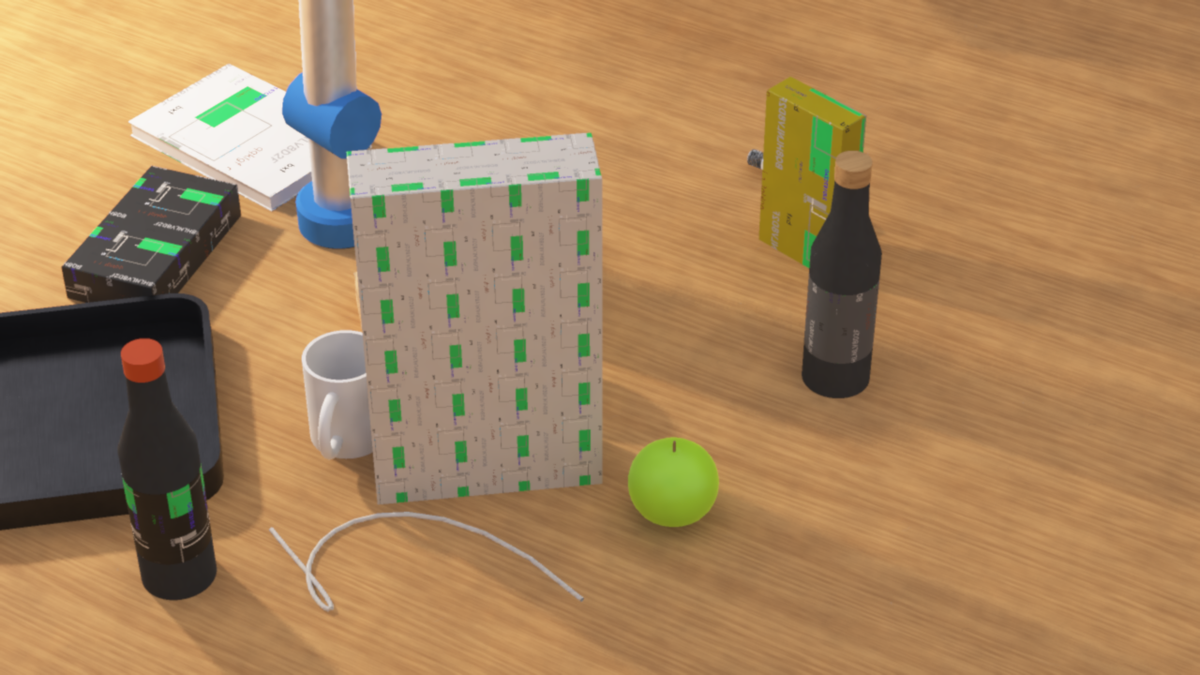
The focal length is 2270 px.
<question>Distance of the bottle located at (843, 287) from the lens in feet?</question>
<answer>6.2</answer>
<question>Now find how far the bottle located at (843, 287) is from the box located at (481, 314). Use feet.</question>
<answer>1.1</answer>
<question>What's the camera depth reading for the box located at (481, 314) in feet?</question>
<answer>5.8</answer>
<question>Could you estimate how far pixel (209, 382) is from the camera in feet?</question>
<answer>6.4</answer>
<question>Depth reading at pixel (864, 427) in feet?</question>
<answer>6.4</answer>
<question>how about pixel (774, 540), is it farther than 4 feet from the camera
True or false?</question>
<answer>true</answer>
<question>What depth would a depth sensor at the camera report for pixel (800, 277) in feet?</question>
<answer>6.9</answer>
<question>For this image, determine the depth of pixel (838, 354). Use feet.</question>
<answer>6.4</answer>
